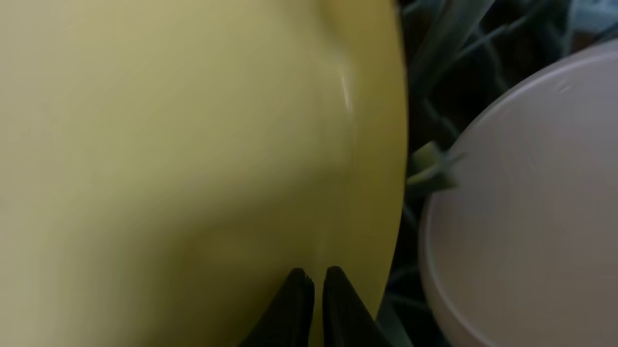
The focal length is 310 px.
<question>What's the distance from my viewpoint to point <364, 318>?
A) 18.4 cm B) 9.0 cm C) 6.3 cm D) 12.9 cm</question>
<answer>C</answer>
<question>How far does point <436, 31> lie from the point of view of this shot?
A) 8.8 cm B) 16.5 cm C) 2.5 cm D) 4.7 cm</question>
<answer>B</answer>
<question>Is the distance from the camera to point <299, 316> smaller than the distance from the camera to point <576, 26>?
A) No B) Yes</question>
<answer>B</answer>
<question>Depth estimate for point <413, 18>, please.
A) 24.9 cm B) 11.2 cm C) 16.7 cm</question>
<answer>C</answer>
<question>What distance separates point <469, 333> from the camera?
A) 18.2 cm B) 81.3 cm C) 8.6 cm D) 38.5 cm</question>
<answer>C</answer>
